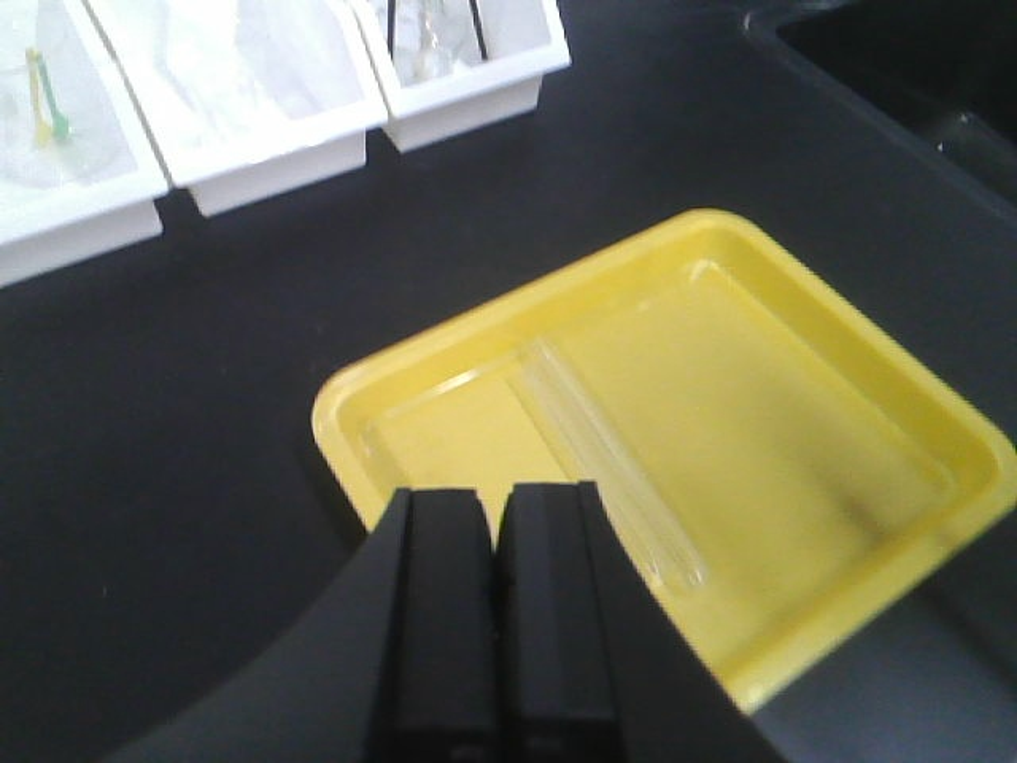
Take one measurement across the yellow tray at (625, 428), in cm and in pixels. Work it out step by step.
Actual size ≈ 26.6 cm
Endpoints: (480, 307), (858, 624)
Size in pixels = √((858 − 480)² + (624 − 307)²) = 493 px
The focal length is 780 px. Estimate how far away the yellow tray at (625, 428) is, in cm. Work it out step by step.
Distance from the camera = focal length × actual size / size in pixels = 780 × 26.6 / 493 = 42.1 cm
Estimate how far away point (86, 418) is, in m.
0.469
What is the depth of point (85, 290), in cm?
52.8
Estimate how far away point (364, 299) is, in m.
0.533
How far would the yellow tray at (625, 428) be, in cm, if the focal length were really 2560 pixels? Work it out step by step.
Distance from the camera = focal length × actual size / size in pixels = 2560 × 26.6 / 493 = 138.1 cm
